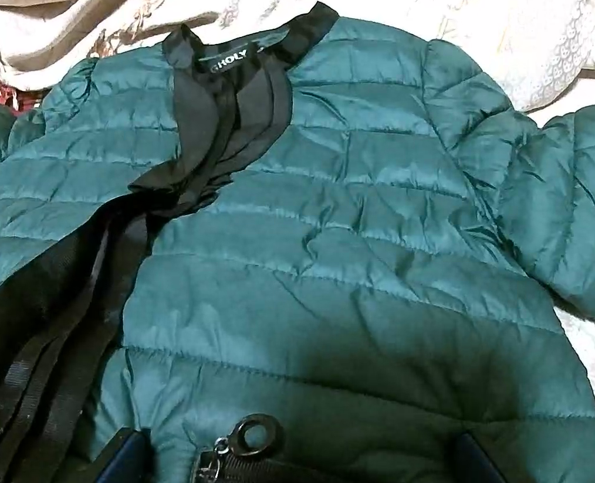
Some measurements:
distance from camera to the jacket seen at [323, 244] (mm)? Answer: The depth of the jacket seen at [323, 244] is 163 mm.
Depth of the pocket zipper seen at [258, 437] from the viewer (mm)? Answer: Measured from the camera, the pocket zipper seen at [258, 437] is 87 mm away.
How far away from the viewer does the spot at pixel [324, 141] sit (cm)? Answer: The distance between the lens and the spot at pixel [324, 141] is 24.8 cm.
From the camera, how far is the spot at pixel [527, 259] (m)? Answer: The spot at pixel [527, 259] is at a depth of 0.178 m.
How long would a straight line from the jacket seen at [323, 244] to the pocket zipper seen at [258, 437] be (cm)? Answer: The jacket seen at [323, 244] and the pocket zipper seen at [258, 437] are 9.4 cm apart.
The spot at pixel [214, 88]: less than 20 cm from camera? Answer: no
